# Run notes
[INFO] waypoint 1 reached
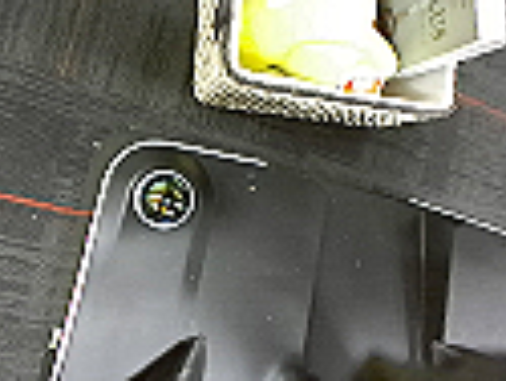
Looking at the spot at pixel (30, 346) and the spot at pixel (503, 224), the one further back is the spot at pixel (503, 224).
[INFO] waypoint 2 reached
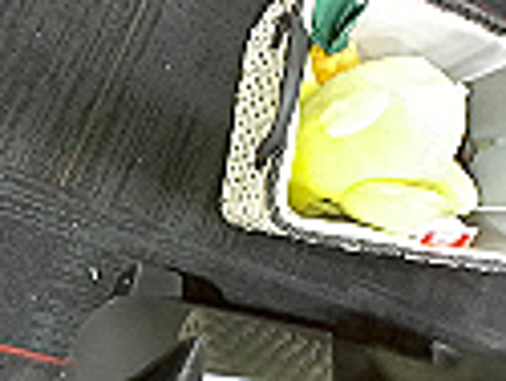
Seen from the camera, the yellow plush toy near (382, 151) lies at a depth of 36.8 centimetres.
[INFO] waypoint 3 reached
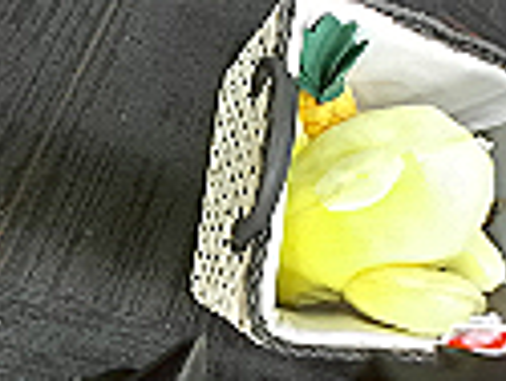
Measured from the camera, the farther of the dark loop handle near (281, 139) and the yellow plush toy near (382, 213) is the yellow plush toy.
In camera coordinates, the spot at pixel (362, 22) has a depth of 32.0 centimetres.
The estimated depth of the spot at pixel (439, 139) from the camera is 29.7 centimetres.
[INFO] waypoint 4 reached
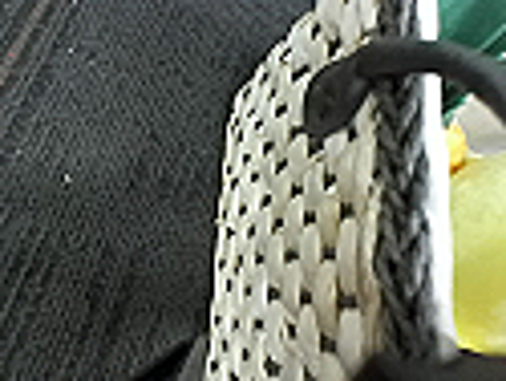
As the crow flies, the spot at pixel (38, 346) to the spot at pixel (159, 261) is 8.2 centimetres.
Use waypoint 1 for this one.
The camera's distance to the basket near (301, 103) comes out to 55.6 centimetres.
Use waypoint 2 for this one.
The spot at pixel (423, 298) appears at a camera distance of 59.7 centimetres.
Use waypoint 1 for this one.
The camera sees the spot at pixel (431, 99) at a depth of 59.7 centimetres.
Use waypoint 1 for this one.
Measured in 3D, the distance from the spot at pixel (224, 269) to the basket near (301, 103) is 30.8 centimetres.
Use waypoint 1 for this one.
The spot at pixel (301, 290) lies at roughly 38.2 centimetres from the camera.
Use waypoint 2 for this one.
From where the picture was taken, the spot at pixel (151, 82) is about 47.9 centimetres away.
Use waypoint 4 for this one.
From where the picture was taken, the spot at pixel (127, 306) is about 22.5 centimetres away.
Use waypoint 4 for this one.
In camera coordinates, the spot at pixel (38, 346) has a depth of 20.2 centimetres.
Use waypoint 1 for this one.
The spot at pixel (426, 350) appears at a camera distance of 46.0 centimetres.
